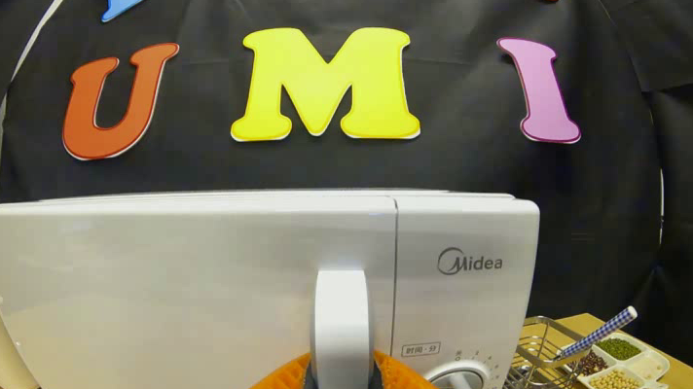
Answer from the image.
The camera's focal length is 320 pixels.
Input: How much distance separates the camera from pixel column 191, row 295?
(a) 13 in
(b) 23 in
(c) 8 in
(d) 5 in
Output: d
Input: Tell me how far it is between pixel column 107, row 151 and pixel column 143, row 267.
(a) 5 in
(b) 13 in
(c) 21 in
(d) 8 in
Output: c
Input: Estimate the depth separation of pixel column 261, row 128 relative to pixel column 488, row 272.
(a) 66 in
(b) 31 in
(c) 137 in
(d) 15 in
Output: d
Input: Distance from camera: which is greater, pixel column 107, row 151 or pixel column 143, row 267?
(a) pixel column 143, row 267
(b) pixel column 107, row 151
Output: b
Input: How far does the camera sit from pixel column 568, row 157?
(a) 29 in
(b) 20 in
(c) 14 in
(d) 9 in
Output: b
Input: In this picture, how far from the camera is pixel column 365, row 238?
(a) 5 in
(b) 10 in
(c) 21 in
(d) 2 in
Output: a
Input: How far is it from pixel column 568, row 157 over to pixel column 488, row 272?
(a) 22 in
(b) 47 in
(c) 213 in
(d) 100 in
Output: a
